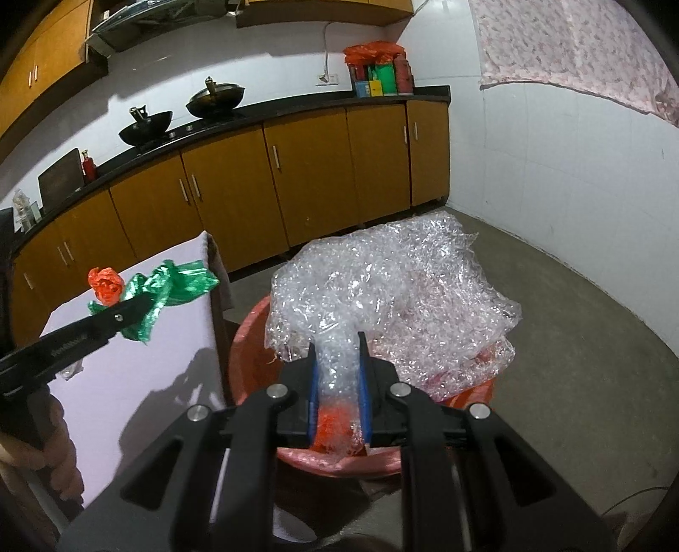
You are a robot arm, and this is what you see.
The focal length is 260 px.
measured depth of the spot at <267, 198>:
44.8 inches
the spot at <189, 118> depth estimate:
45.8 inches
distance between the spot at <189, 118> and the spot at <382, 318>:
66.6 inches
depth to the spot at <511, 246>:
46.9 inches
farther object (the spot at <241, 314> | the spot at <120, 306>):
the spot at <241, 314>
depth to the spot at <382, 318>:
5.4 inches
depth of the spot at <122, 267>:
36.5 inches
